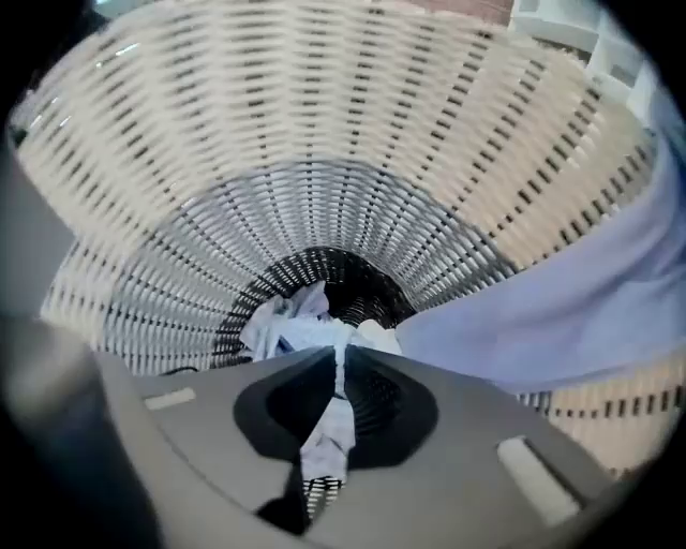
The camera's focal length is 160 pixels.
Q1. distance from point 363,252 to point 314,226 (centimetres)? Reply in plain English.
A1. As the crow flies, point 363,252 to point 314,226 is 8.0cm.

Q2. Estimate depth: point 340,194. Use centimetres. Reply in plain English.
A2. Measured from the camera, point 340,194 is 17.3cm away.

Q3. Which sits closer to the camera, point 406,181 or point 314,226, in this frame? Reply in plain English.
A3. Of point 406,181 and point 314,226, the shallower in depth is point 406,181.

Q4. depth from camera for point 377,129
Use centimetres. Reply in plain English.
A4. The depth of point 377,129 is 11.4cm.

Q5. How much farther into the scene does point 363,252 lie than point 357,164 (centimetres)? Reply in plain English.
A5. Along the optical axis, point 363,252 is offset behind point 357,164 by 9.1cm.

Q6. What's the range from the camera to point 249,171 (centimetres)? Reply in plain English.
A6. The distance between the lens and point 249,171 is 11.9cm.

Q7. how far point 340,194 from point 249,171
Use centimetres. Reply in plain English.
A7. The estimated distance from point 249,171 to point 340,194 is 9.7cm.

